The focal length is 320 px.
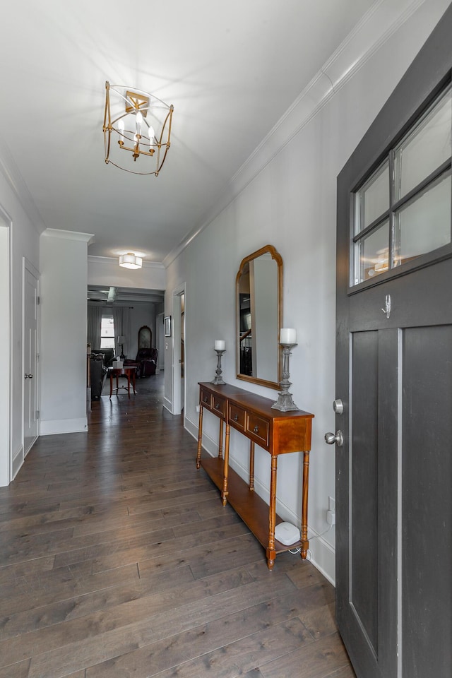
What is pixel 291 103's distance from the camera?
6.59 feet

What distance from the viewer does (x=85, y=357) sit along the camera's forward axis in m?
4.70

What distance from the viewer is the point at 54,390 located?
177 inches

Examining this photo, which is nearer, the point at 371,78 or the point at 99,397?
the point at 371,78

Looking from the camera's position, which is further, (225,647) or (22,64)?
(22,64)

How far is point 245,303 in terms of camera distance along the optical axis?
2.83 metres

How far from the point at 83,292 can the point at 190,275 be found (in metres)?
1.57

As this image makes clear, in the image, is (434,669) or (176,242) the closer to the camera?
(434,669)

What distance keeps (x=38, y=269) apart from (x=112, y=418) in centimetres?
257

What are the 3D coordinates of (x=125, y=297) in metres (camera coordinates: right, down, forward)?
(-3.20, -1.31, 10.25)

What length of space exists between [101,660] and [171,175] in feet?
10.6

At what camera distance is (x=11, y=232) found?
2.97 m

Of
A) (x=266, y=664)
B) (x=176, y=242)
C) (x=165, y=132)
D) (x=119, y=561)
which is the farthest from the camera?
(x=176, y=242)

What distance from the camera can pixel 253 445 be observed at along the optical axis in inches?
101

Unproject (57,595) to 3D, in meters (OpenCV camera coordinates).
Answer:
(-0.86, 1.31, 1.65)

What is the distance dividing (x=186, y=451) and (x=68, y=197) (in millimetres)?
3093

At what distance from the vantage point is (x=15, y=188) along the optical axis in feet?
9.82

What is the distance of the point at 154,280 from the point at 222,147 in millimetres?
3888

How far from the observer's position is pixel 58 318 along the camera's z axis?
14.8ft

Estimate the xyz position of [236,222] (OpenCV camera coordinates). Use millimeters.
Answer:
(97, -1105, 3068)

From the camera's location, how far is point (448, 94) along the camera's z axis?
29.9 inches

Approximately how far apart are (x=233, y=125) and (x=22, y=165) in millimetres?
1872

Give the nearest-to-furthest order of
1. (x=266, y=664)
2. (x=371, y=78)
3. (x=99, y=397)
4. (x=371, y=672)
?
(x=371, y=672), (x=266, y=664), (x=371, y=78), (x=99, y=397)
